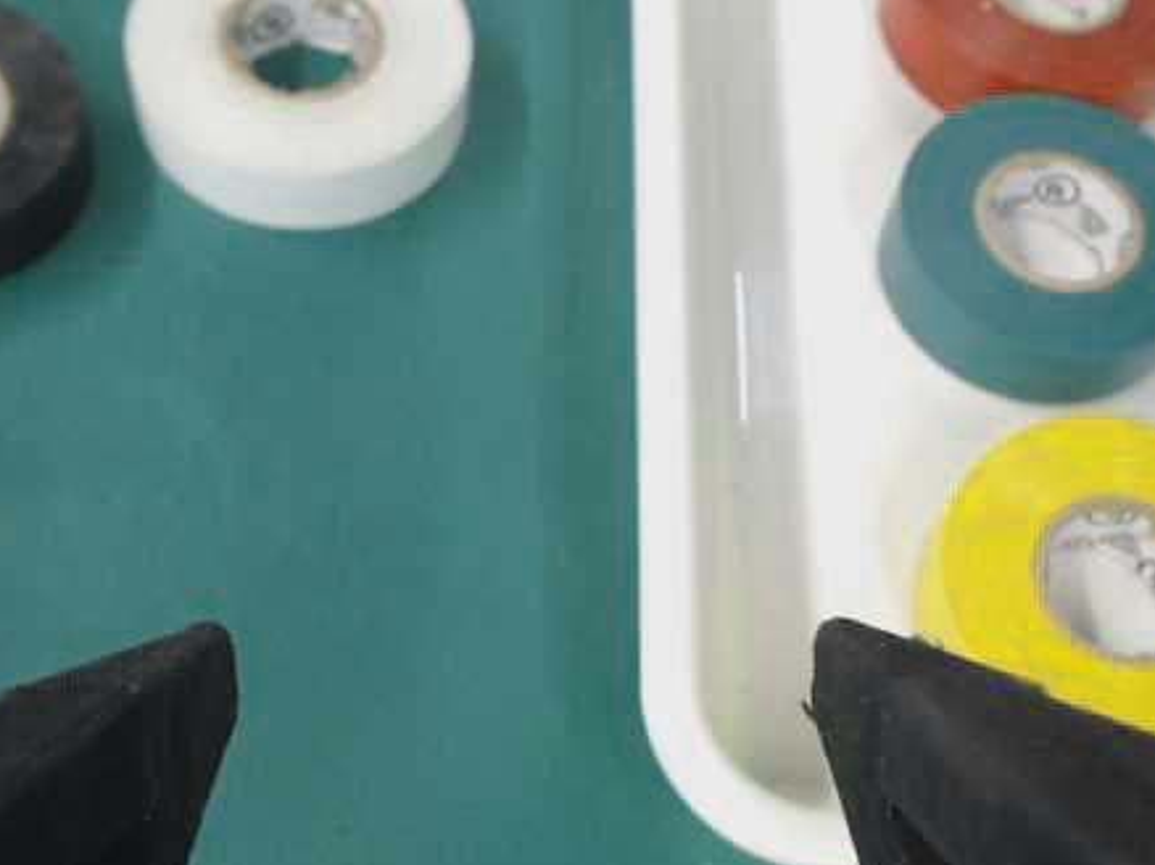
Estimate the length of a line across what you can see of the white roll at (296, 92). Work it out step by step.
True size ~ 7.0 cm
Endpoints: (133, 92), (468, 92)
Size in the image = 468 - 133 = 335 px
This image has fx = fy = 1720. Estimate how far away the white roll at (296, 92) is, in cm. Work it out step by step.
Distance = focal length * true size / size in the image = 1720 * 7.0 / 335 = 35.9 cm
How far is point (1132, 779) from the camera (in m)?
0.106
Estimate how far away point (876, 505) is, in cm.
34.8
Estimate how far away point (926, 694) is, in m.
0.126
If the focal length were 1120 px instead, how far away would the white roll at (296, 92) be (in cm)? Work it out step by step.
Distance = focal length * true size / size in the image = 1120 * 7.0 / 335 = 23.4 cm
